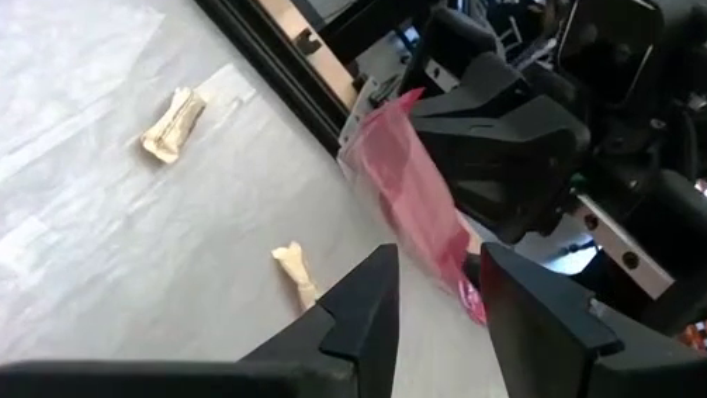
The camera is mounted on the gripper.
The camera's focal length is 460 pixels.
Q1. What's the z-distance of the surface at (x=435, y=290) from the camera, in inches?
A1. 22.3 inches

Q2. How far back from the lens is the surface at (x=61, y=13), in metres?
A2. 0.323 metres

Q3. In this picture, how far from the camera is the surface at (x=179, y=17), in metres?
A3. 0.415 metres

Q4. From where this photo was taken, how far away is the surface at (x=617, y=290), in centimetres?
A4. 16.9 centimetres

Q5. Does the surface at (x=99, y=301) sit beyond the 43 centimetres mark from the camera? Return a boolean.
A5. false

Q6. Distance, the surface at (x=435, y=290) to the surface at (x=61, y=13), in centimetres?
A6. 45.5 centimetres

